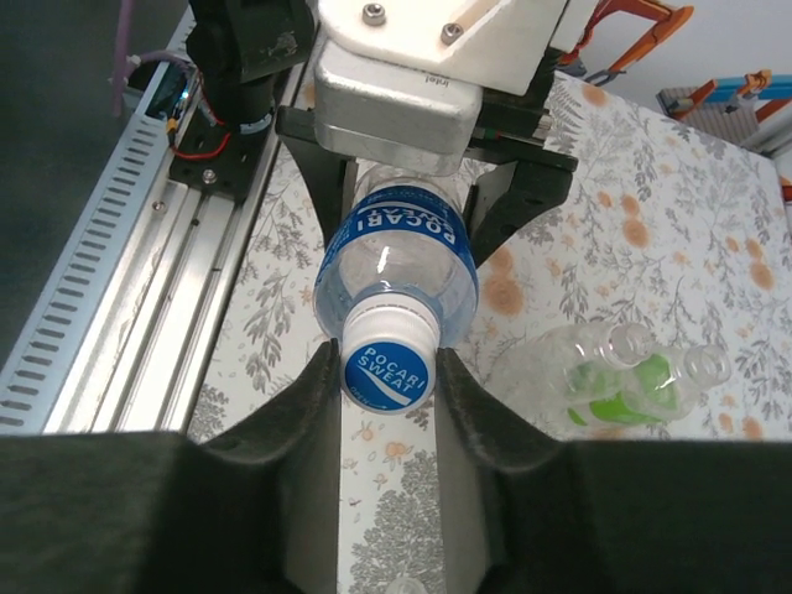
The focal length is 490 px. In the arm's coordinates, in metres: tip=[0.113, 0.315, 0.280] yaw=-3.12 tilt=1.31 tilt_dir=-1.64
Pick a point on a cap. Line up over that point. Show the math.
Cap: at (391, 331)
Where the gripper would land: (392, 357)
Error right in the picture ≈ -0.005 m
Error up in the picture ≈ 0.004 m
Picture right, in the arm's axes = (cos(yaw), sin(yaw)) = (cos(-3.12), sin(-3.12)) = (-1.000, -0.022)
Picture up, in the arm's axes = (-sin(yaw), cos(yaw)) = (0.022, -1.000)
Move = error right × picture right + error up × picture up = -0.005 × (-1.000, -0.022) + 0.004 × (0.022, -1.000) = (0.005, -0.004) m
Target = tip + move = (0.113, 0.315) + (0.005, -0.004) = (0.118, 0.311) m
Distance to move = √(0.005² + (-0.004)²) = 0.006 m
Lined up to begin with (within 0.02 m)? 0.006 < 0.02, so yes
